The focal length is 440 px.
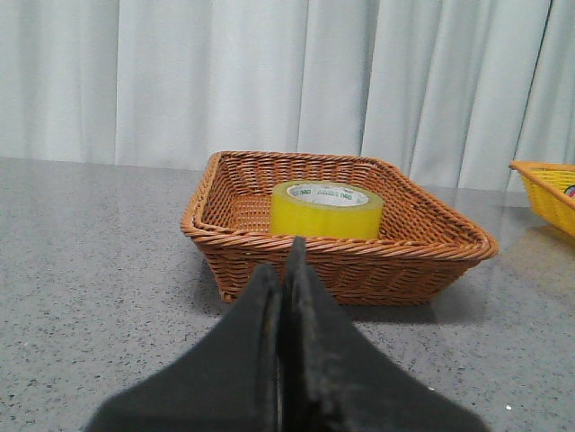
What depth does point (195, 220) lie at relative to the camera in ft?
1.06

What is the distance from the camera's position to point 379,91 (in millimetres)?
753

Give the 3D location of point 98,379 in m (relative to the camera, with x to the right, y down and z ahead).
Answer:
(-0.108, 0.104, 0.252)

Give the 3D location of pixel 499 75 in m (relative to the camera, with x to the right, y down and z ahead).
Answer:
(0.364, -0.208, 0.766)

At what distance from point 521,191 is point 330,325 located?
33.97 inches

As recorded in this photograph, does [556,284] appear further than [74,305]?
Yes

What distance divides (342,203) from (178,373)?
40.9 centimetres

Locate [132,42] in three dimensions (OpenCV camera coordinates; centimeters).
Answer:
(-25.1, -24.6, 71.5)

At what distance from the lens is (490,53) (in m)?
0.76

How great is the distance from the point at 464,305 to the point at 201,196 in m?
0.24

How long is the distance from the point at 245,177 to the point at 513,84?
50.7 cm

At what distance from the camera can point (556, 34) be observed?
0.75 meters

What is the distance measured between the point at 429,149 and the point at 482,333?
0.52 m

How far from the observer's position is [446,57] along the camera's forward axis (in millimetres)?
751

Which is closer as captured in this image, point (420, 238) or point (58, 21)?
point (420, 238)

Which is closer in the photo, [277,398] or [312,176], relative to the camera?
[277,398]

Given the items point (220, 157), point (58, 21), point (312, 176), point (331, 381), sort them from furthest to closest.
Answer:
point (58, 21), point (312, 176), point (220, 157), point (331, 381)

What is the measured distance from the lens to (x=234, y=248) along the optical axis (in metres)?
0.30

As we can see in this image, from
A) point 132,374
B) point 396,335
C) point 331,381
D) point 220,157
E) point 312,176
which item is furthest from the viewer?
point 312,176

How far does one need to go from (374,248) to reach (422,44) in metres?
0.55

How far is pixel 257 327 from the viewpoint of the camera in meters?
0.08

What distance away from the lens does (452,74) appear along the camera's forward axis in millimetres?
766

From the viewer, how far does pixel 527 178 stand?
0.60m
